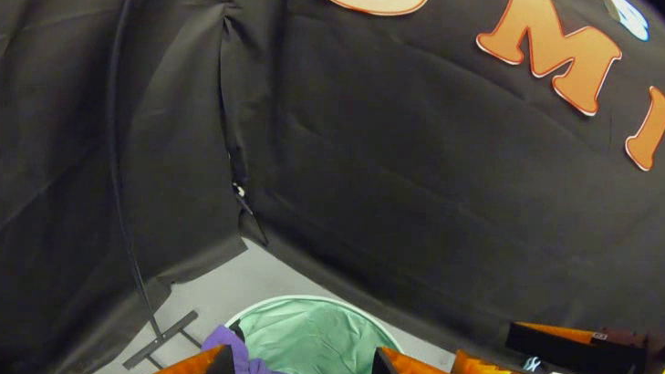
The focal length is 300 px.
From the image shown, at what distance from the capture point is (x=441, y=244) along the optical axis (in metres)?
0.740

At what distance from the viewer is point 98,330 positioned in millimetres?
473

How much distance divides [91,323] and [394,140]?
930mm

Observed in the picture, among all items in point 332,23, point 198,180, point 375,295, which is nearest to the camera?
point 332,23

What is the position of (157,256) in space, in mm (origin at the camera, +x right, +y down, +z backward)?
(-478, 203, -671)

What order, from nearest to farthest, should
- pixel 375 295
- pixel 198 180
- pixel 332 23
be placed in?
pixel 332 23
pixel 198 180
pixel 375 295

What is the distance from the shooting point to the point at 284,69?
27.21 inches

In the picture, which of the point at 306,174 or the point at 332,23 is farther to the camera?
the point at 306,174

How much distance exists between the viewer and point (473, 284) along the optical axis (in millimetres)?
750

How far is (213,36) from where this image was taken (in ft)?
2.063

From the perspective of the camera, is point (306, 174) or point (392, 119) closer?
point (392, 119)

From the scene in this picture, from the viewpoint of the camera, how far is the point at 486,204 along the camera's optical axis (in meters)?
0.652

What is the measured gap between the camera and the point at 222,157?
31.00 inches

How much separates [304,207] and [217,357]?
0.732 m

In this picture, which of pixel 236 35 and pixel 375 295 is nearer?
pixel 236 35

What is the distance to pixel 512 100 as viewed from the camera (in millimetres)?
535

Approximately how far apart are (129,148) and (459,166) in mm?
758

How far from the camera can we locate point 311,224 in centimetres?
86.7

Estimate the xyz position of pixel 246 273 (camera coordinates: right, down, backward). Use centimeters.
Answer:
(-25.8, 29.1, -81.3)

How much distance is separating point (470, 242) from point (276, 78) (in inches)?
27.56

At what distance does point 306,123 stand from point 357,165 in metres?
0.179

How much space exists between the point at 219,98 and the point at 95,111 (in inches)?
13.80

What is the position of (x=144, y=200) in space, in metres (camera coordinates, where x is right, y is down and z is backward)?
(-0.458, 0.022, -0.609)
